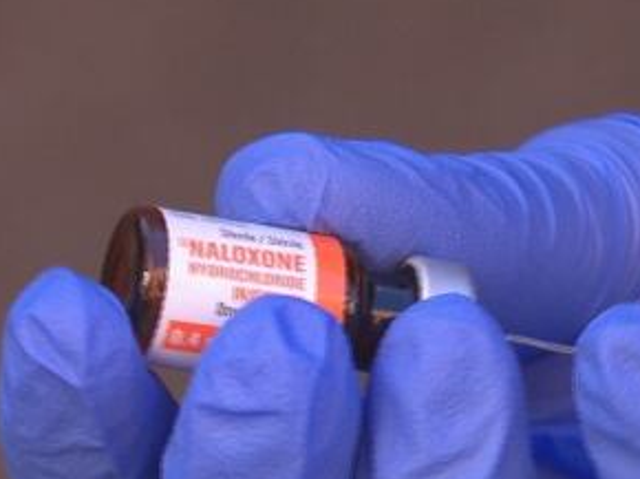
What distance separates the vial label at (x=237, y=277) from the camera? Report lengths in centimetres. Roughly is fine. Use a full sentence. The vial label at (x=237, y=277) appears at a camera distance of 32 cm.
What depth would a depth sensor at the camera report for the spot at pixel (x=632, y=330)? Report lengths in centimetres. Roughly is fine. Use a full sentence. The z-distance from the camera to the spot at pixel (x=632, y=330) is 31 cm.
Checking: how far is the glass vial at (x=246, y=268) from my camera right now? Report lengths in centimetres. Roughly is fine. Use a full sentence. By my estimate, the glass vial at (x=246, y=268) is 32 cm from the camera.
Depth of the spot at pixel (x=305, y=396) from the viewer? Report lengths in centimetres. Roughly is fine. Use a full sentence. The camera is separated from the spot at pixel (x=305, y=396) by 30 cm.
